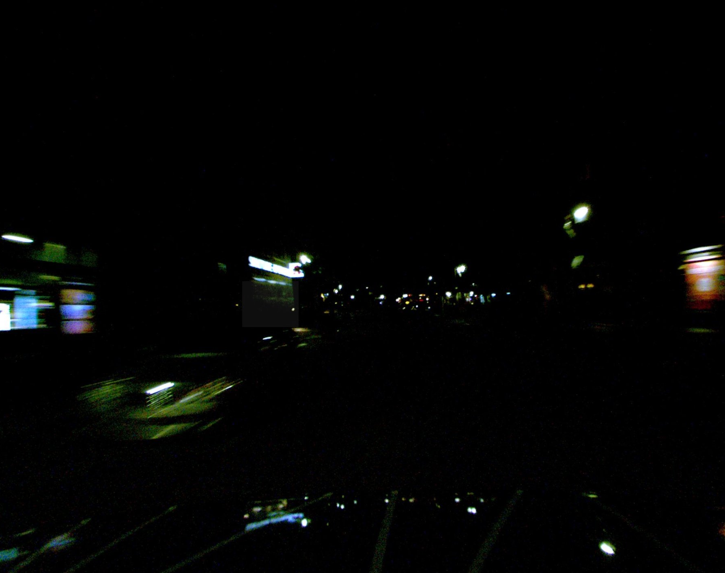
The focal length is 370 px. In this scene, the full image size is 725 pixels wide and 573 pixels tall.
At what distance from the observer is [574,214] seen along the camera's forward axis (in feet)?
62.9

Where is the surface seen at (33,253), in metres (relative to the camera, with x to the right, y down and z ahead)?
(-7.83, -0.76, 9.82)

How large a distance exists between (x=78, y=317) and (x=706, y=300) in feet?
68.2

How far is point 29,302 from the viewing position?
8168 mm

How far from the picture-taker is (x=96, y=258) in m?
9.84

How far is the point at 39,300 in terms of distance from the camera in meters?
8.41

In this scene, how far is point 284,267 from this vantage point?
982 inches

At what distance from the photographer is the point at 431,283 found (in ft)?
140

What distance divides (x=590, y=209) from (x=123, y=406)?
74.2 feet

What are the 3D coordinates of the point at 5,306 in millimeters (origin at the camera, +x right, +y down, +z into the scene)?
(-7887, 492, 9100)

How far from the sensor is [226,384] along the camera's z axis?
4501 millimetres

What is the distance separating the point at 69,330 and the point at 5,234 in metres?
2.42

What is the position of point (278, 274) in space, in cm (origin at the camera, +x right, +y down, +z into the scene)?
(-492, -66, 2344)

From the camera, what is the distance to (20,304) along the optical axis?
794 centimetres

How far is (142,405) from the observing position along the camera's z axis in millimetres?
4133
